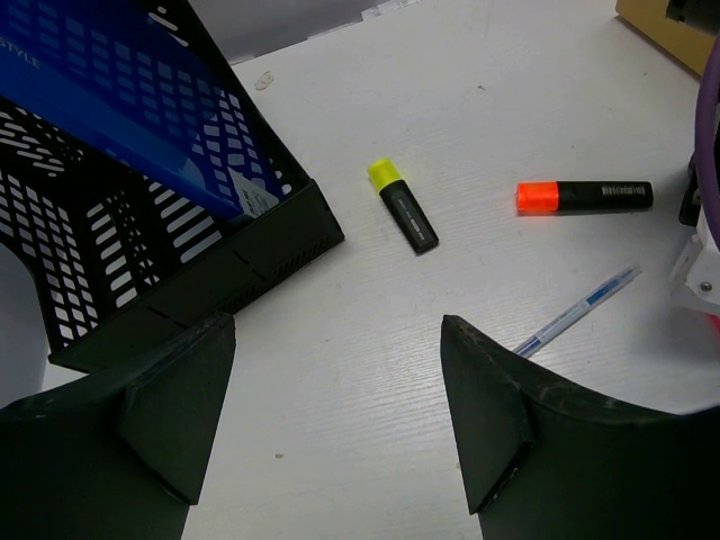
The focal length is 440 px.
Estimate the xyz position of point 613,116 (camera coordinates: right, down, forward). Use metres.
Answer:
(0.245, -0.148, 0.409)

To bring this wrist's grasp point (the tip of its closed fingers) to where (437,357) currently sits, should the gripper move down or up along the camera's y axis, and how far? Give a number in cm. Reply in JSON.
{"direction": "down", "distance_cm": 5.1}

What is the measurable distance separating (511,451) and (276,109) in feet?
1.692

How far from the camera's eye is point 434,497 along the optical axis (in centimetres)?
31.7

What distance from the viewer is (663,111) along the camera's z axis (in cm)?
39.8

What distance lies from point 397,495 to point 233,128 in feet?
1.279

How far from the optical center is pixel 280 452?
35.9 centimetres

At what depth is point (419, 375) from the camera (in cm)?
35.7

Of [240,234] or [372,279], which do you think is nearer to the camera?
[240,234]

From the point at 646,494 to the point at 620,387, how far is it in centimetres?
31.7

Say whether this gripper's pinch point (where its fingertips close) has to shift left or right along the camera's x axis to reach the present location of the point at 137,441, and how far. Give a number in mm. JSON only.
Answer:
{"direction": "left", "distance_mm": 35}

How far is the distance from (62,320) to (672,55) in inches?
24.28

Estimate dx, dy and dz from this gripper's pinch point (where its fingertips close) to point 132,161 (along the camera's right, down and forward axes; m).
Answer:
(-0.136, -0.090, 0.133)

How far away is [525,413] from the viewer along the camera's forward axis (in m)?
0.076

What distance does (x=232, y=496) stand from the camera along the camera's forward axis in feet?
1.161

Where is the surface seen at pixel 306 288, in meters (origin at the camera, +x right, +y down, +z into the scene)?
(-0.042, 0.013, 0.416)

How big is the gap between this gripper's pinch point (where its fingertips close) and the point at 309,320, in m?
0.255

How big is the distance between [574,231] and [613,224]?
0.103ft

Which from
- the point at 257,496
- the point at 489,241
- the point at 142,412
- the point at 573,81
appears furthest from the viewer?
the point at 573,81

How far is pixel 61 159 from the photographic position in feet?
1.587

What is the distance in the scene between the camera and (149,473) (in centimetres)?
8.9

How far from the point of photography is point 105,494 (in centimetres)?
7.3

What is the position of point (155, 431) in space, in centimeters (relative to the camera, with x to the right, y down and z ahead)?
(-4.1, 3.3, 9.1)

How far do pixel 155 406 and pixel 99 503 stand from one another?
21mm

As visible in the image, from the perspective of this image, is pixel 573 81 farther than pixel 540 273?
Yes

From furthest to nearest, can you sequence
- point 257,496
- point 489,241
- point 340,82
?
1. point 340,82
2. point 489,241
3. point 257,496
